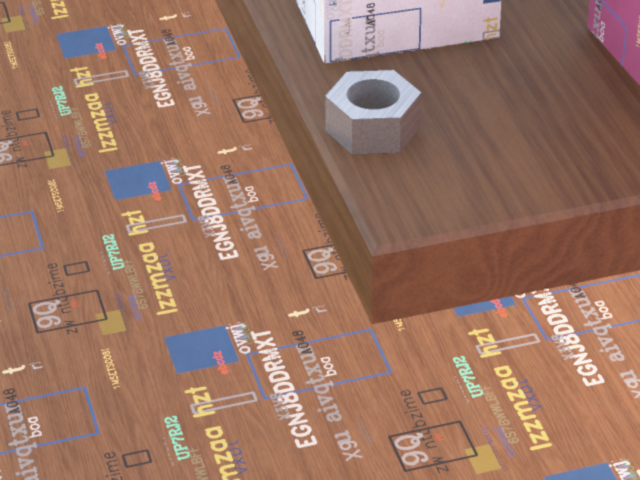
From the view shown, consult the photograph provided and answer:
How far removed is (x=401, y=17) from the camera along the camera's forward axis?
647mm

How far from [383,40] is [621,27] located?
0.253ft

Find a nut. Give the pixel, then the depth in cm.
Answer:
[373,112], 60.6 cm

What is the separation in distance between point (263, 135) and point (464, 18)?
5.032 feet

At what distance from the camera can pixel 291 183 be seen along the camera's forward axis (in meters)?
2.114

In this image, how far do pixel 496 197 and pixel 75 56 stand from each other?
69.18 inches

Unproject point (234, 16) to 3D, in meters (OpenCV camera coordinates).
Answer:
(-0.030, -0.079, 0.706)

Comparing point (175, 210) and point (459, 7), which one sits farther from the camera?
point (175, 210)

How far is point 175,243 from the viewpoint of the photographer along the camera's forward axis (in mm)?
2036

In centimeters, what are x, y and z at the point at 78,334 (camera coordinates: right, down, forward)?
(-23.4, 9.2, 192.7)

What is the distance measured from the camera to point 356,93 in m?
0.622

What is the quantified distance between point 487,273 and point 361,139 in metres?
0.057

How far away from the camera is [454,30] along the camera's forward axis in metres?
0.655

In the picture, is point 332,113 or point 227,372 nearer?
point 332,113

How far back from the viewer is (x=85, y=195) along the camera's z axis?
82.69 inches

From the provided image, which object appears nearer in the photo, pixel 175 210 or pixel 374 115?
pixel 374 115

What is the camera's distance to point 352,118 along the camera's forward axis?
604 millimetres

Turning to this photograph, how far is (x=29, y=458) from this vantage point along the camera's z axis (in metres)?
1.796
